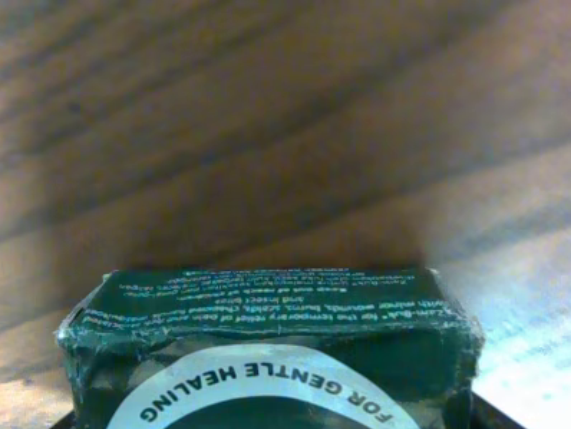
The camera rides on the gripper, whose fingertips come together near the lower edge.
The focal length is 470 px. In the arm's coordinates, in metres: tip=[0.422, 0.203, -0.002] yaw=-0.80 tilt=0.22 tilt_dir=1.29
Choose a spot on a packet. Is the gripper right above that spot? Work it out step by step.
Packet: at (271, 382)
Spot straight below the gripper: (258, 426)
Offset right in the image ≈ 0.005 m
Offset up in the image ≈ 0.023 m
Image right, in the arm's axes = (cos(yaw), sin(yaw)) = (cos(-0.80), sin(-0.80)) = (0.697, -0.717)
Image up, in the arm's axes = (-sin(yaw), cos(yaw)) = (0.717, 0.697)
Move = offset right × image right + offset up × image up = 0.005 × (0.697, -0.717) + 0.023 × (0.717, 0.697) = (0.020, 0.012) m
Goal = tip + move = (0.422, 0.203) + (0.020, 0.012) = (0.442, 0.215) m
Distance to move = √(0.020² + 0.012²) = 0.023 m
Lined up (within 0.02 m)? 0.023 ≥ 0.02, so no
